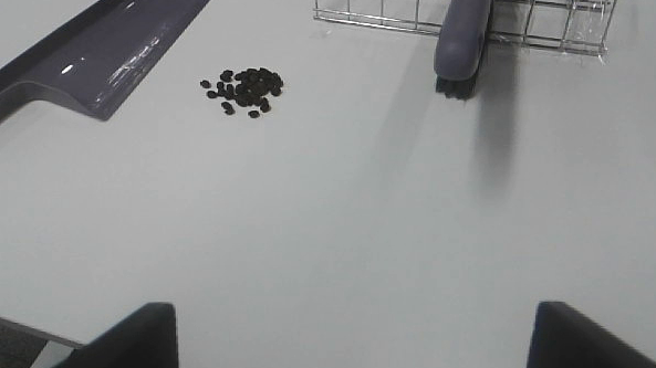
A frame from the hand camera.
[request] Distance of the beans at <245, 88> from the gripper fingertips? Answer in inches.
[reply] 17.3
